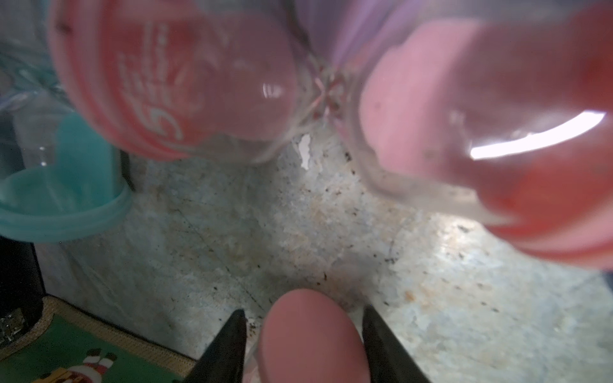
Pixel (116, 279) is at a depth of 15.5 cm.
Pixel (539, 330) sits 7.7 cm from the camera.
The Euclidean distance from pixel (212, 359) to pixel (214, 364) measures 0.2 cm.
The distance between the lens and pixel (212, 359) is 6.7 cm.
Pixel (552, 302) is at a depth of 7.2 cm.
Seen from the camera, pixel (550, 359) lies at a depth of 7.9 cm.
